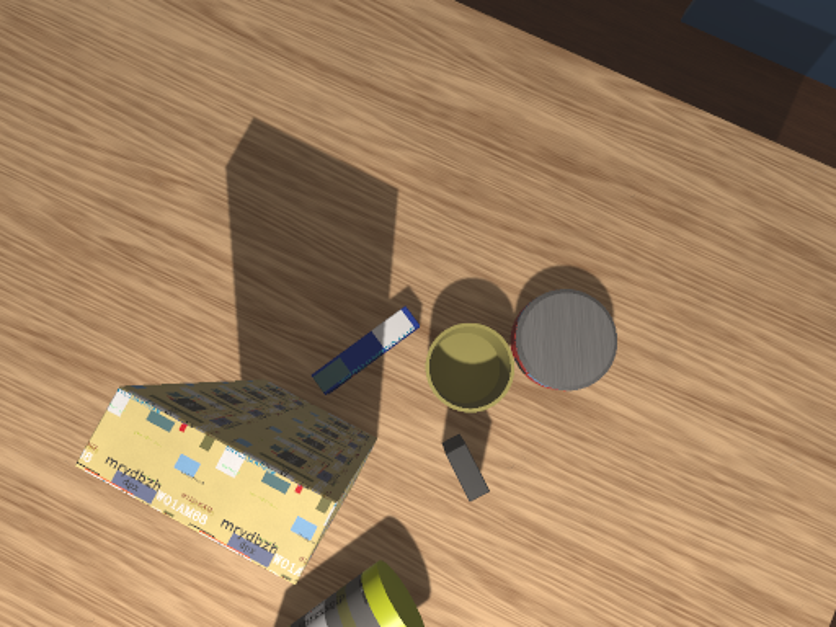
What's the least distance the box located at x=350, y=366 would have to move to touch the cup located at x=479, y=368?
1.9 centimetres
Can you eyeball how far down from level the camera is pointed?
84 degrees
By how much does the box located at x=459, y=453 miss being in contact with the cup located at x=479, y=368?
2.2 centimetres
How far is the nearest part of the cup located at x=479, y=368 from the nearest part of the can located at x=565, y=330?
0.9 centimetres
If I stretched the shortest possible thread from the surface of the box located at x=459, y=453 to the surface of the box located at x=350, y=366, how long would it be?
9.2 centimetres
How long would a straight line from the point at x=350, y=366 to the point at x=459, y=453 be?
11.7 centimetres
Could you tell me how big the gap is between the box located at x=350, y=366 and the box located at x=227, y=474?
1.5 centimetres
